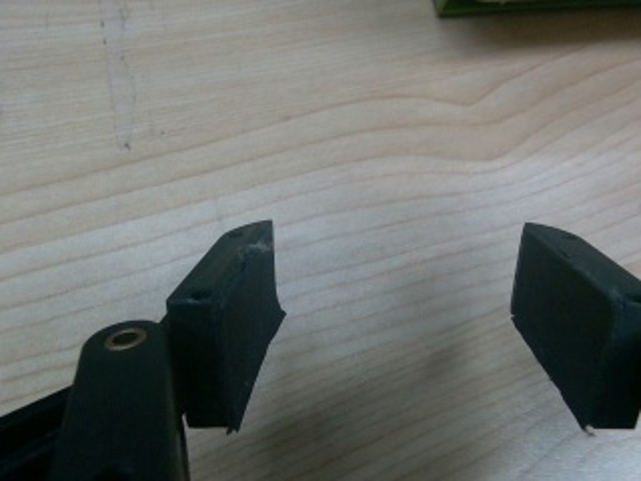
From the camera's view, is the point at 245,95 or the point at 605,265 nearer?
the point at 605,265

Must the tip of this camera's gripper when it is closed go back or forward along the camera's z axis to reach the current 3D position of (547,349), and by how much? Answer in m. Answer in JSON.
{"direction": "back", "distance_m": 0.027}

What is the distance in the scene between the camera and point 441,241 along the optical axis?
5.14 inches

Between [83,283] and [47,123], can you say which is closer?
[83,283]

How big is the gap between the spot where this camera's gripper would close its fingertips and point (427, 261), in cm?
2.1

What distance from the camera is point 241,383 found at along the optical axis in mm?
79

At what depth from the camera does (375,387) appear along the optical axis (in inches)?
4.48

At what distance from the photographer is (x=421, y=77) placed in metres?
0.160

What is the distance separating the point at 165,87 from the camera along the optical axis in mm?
163

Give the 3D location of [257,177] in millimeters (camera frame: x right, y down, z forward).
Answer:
(-20, -21, 145)

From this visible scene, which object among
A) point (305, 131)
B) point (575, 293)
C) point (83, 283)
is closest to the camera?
point (575, 293)

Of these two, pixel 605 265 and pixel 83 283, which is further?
pixel 83 283

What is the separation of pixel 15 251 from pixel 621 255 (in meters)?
0.184

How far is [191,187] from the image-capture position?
0.144m

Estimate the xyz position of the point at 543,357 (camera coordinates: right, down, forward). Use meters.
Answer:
(0.046, 0.024, 0.085)

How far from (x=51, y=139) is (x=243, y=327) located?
0.119 metres

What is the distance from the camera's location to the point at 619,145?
0.468 feet

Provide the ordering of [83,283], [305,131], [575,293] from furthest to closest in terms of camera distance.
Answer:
[305,131]
[83,283]
[575,293]

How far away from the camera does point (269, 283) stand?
0.096 meters

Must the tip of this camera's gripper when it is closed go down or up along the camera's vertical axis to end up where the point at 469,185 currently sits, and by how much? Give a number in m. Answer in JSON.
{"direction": "up", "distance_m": 0.025}

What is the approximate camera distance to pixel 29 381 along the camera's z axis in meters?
0.120

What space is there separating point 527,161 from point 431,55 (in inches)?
2.27

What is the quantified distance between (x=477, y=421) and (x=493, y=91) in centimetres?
11.5

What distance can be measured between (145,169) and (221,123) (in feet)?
0.098

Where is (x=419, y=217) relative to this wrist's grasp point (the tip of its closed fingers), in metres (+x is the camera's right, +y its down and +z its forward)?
(0.012, -0.014, 0.024)

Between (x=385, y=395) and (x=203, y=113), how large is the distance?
0.113m

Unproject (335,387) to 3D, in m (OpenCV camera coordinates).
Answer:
(0.004, 0.039, 0.115)
